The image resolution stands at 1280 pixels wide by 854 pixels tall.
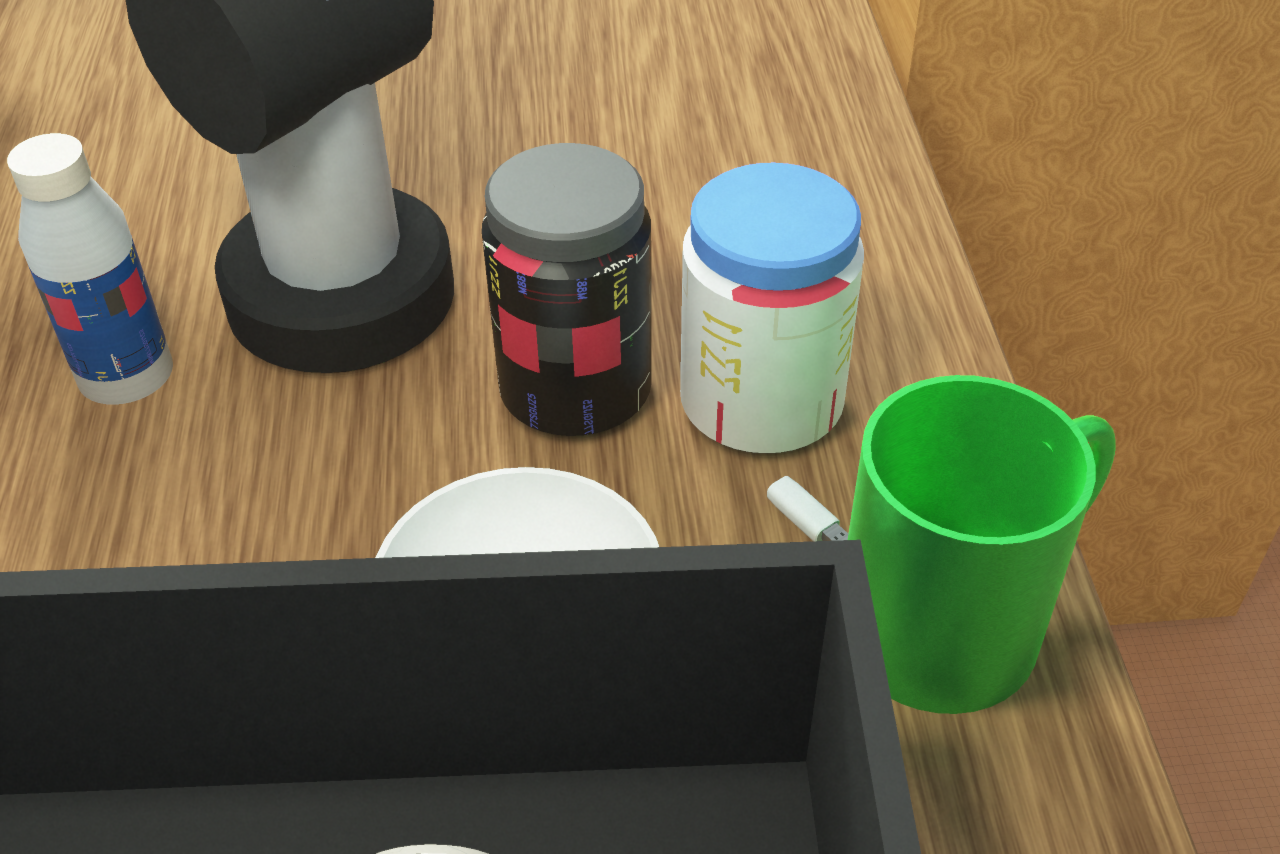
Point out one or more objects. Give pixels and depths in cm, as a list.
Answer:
- bottle [88, 273]: 61.4 cm

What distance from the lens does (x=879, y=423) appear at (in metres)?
0.519

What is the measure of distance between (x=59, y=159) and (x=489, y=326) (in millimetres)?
210

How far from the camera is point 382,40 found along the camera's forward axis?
0.597 m

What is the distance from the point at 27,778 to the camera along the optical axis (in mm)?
517

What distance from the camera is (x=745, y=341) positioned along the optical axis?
0.590m

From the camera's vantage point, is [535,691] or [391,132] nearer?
[535,691]

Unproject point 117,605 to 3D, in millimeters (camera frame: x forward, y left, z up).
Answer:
(446, 163, -56)

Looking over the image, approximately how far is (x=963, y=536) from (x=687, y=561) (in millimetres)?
98

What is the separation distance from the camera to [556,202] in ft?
1.907

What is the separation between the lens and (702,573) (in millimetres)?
447

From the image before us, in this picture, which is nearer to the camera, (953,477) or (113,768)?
(113,768)

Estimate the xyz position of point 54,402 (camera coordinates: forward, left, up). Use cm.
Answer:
(67.0, 27.4, 1.1)

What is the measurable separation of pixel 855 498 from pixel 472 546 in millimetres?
167

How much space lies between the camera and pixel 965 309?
2.331ft

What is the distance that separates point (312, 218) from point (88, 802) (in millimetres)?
265

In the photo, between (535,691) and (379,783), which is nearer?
(535,691)

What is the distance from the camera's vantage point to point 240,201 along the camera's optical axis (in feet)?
2.546
